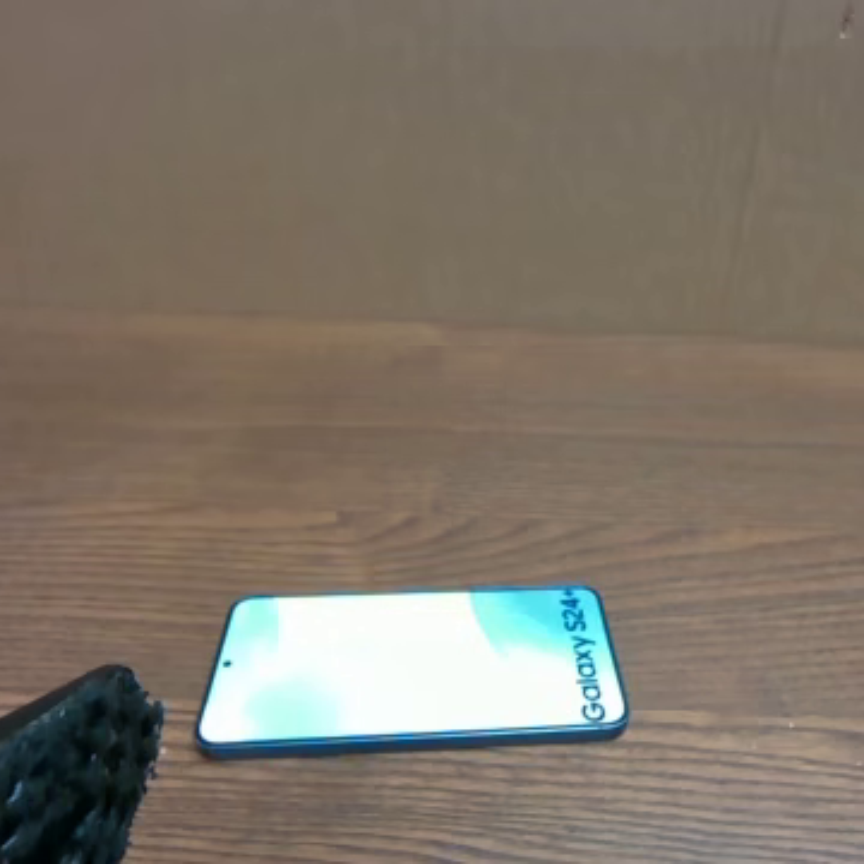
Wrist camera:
How long is it, the phone? -> 16 cm
